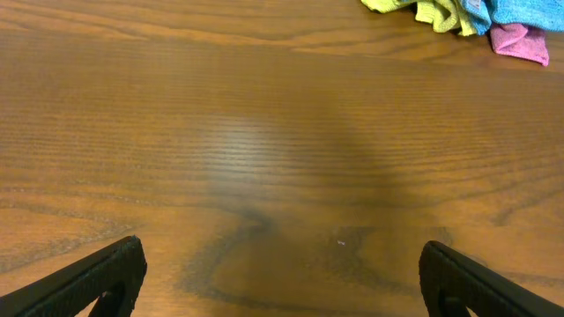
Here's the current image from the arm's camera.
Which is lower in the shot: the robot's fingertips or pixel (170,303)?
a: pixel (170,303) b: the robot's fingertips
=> a: pixel (170,303)
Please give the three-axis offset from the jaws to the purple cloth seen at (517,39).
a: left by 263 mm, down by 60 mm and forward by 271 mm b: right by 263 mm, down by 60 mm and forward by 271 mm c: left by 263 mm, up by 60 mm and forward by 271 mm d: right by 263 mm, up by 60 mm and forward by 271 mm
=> d: right by 263 mm, up by 60 mm and forward by 271 mm
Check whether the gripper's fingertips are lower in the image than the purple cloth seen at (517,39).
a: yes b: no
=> a: yes
